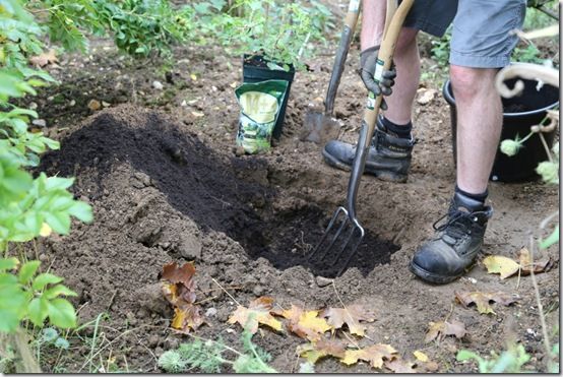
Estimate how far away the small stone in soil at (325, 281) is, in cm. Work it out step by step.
Endpoints: (315, 278), (333, 282)
Real size ≈ 7.7 cm
Size in the image = √((333 - 315)² + (282 - 278)²) = 18 px
Focal length ≈ 750 px
Distance from the camera = focal length × real size / size in the image = 750 × 7.7 / 18 = 320.8 cm
